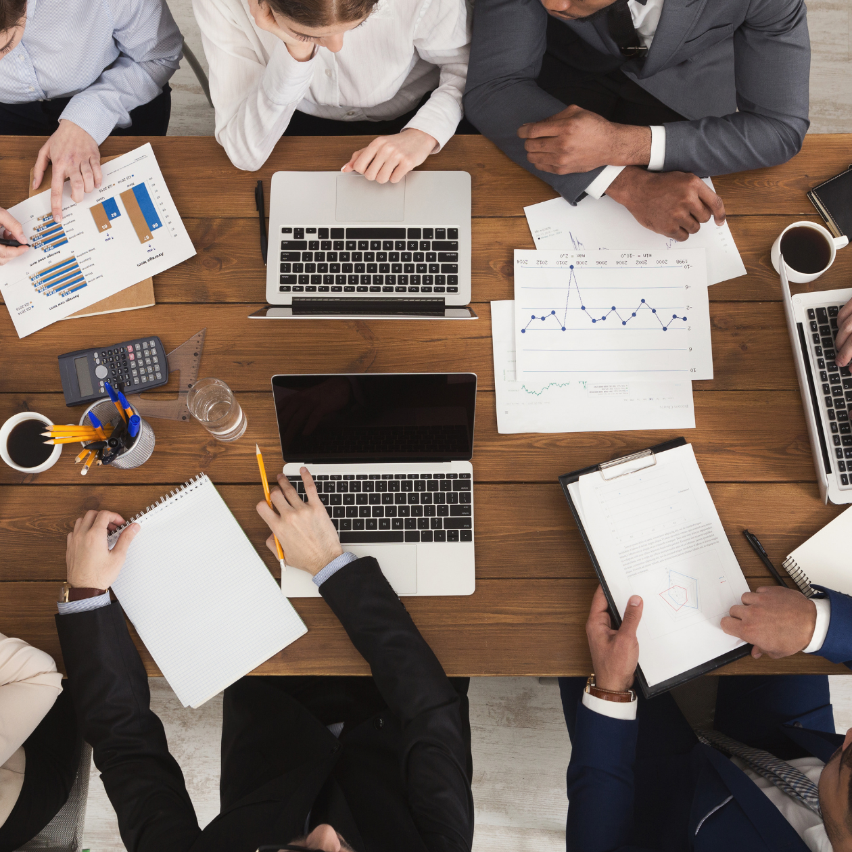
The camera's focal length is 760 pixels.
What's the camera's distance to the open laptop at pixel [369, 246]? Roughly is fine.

About 45 inches

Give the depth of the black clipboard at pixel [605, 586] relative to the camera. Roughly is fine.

About 41 inches

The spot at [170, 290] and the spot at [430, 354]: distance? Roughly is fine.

About 16 inches

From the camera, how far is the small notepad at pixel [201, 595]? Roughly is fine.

About 42 inches

